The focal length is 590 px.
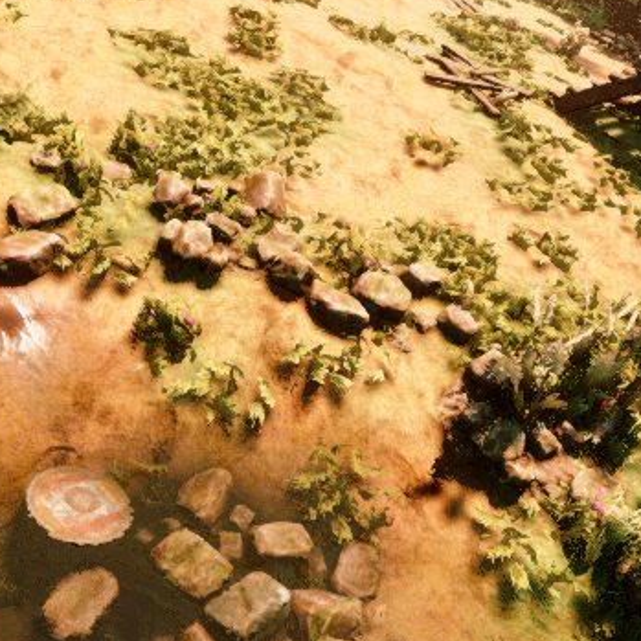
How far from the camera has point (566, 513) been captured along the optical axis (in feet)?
16.3

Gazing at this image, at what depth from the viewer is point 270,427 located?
5.06 metres

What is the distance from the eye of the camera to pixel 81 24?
7598 millimetres

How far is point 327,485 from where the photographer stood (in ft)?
16.4

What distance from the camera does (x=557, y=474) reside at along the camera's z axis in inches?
205

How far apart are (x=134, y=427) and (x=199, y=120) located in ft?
13.2

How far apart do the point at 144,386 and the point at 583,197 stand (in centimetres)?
636

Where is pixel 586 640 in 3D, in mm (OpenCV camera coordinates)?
(2016, 2456, 4572)

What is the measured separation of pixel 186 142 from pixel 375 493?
14.3ft

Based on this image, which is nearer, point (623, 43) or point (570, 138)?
point (570, 138)

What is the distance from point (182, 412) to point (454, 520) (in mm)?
2430

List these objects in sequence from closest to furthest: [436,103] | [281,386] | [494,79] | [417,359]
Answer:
[281,386] → [417,359] → [436,103] → [494,79]

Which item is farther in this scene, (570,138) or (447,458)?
(570,138)

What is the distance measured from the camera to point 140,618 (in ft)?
13.0

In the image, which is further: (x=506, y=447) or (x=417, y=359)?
(x=417, y=359)

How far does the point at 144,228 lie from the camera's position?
18.3 ft

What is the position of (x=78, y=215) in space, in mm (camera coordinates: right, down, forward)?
(-2305, -982, 5423)

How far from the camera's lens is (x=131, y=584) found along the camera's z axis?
4.10 m

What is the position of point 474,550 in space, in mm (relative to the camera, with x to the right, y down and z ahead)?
(1227, 1866, 4787)

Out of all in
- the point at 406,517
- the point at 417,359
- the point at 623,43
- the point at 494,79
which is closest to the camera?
the point at 406,517

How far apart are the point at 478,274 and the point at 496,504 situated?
2.62 metres

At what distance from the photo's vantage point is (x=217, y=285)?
5514mm

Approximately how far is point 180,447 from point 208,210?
2329 millimetres
